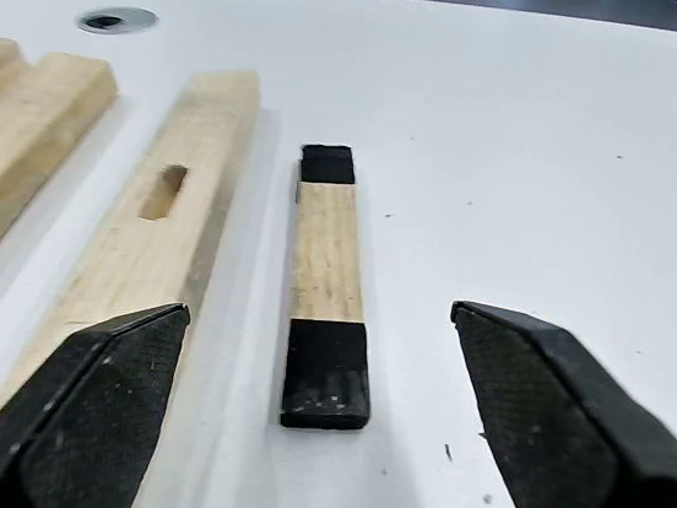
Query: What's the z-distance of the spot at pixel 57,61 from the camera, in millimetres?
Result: 202 mm
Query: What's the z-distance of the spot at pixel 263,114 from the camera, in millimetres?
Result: 227 mm
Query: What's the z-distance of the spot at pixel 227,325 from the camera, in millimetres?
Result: 127 mm
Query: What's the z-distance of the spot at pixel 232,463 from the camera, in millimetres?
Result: 98 mm
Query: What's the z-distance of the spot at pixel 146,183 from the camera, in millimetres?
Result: 143 mm
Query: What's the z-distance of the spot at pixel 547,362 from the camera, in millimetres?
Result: 63 mm
